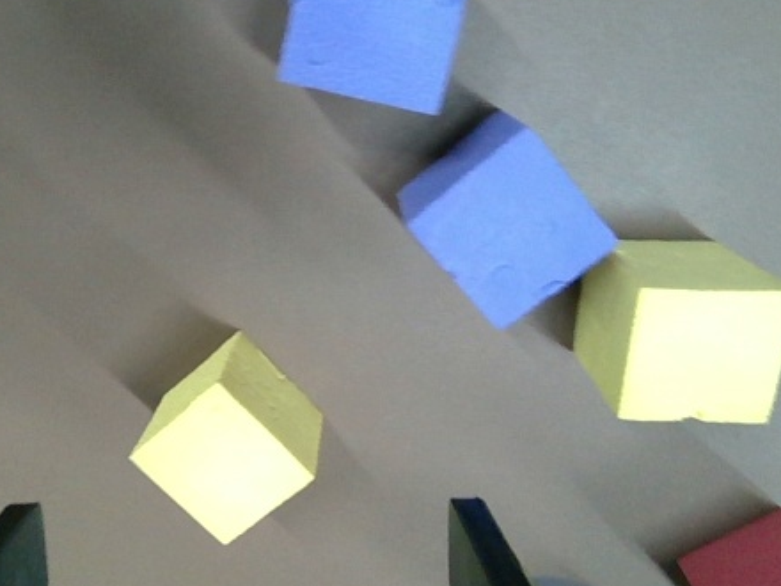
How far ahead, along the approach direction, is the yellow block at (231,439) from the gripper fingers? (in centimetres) Roughly 13.7 cm ahead of the tips.
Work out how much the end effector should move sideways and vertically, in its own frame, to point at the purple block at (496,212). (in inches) To line the gripper up with the purple block at (496,212) in its own frame, it should move 3.5 in to the right and 2.6 in up.
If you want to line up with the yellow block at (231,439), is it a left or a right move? Left, that's it.
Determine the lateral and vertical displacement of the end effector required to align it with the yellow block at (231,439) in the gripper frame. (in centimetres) In the gripper's frame, pointing the fingers straight at the yellow block at (231,439) calls for a shift of 1.5 cm to the left and 3.6 cm down.
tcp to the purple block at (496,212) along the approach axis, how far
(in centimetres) The purple block at (496,212): 10.7 cm.
